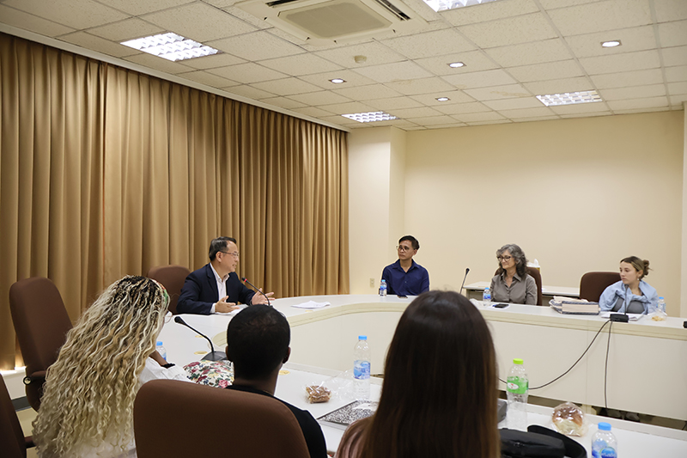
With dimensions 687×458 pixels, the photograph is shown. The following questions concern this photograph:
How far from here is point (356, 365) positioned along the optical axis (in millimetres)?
2104

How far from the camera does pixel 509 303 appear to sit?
411cm

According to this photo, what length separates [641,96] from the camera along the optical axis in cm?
508

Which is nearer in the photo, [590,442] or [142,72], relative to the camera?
[590,442]

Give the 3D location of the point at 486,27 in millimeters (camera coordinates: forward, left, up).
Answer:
(3387, -929, 1305)

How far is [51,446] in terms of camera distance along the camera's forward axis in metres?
1.44

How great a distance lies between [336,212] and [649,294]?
3923 millimetres

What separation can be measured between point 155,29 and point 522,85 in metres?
3.17

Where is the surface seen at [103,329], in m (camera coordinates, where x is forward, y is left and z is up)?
(1.49, 0.68, -0.29)

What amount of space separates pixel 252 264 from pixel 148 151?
1712 millimetres

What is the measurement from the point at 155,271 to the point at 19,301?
5.15ft

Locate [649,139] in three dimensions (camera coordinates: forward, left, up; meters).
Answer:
(5.81, -3.41, 0.99)

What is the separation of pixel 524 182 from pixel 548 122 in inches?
30.5

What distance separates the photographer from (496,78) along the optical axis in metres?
4.55

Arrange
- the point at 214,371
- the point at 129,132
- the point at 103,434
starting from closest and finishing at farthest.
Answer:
the point at 103,434
the point at 214,371
the point at 129,132

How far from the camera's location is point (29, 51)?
3662mm

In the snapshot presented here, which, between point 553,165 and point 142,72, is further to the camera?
point 553,165

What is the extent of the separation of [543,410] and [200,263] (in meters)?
3.77

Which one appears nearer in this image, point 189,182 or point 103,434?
point 103,434

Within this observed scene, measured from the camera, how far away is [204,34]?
3.56 meters

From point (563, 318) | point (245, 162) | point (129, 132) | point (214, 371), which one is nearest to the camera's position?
point (214, 371)

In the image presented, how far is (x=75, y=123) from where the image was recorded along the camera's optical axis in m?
3.95

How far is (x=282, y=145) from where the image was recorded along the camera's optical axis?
6.10 metres
